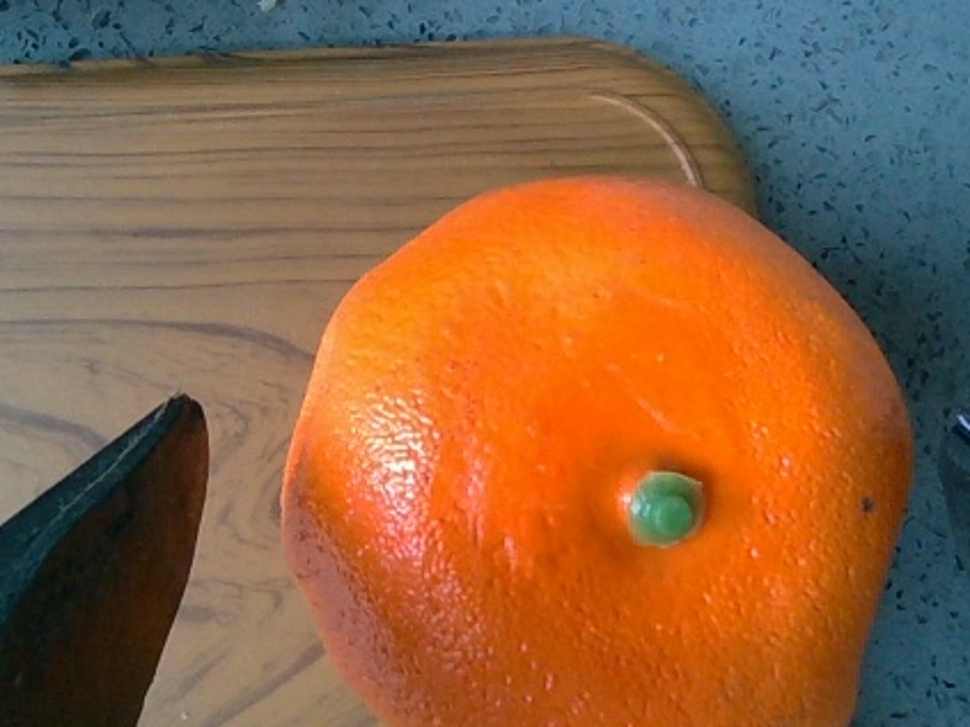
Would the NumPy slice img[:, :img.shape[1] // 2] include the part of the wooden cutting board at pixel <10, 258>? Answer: yes
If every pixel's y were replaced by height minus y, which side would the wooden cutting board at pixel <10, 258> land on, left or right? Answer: left
